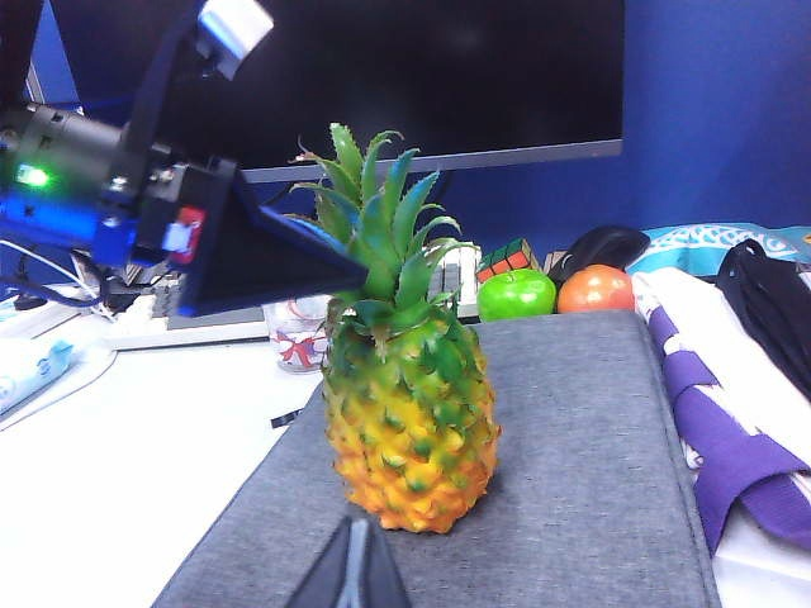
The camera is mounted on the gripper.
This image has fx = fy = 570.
(1) Distance, please: fingertips to the pineapple. Round it.
Solution: Approximately 8 in.
